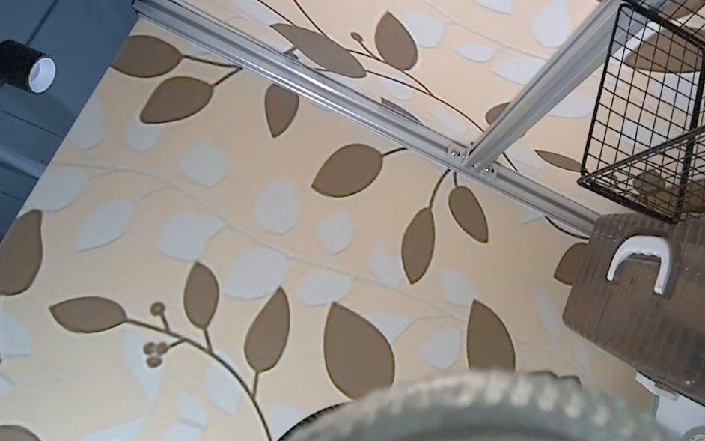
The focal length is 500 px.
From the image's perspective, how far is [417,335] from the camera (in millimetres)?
819

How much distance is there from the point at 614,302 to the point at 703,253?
153mm

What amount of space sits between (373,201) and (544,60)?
391 mm

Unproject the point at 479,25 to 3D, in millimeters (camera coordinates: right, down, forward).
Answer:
(140, -199, 532)

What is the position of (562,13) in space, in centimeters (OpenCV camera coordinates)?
(20.1, -18.6, 45.0)

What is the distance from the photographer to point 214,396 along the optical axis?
791 mm

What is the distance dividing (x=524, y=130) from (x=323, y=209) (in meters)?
0.340

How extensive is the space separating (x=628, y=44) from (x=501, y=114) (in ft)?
0.847

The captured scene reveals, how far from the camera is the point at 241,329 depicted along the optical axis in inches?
31.74

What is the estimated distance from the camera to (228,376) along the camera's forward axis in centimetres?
79.5

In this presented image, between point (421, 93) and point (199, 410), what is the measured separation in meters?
0.527

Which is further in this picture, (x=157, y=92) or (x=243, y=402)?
(x=157, y=92)

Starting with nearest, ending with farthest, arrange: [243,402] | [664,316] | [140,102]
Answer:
[664,316]
[243,402]
[140,102]

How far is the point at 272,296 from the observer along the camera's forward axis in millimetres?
816

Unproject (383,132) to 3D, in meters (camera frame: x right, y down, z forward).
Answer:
(0.060, -0.140, 0.864)

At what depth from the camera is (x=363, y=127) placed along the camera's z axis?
2.850 ft

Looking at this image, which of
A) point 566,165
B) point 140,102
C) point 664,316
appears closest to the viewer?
point 664,316

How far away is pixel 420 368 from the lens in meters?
0.811

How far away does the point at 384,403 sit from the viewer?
69 millimetres

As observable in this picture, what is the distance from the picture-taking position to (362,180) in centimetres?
85.3

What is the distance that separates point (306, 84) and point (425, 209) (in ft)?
0.875

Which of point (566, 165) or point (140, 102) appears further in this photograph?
point (140, 102)

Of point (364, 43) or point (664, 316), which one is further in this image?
point (364, 43)
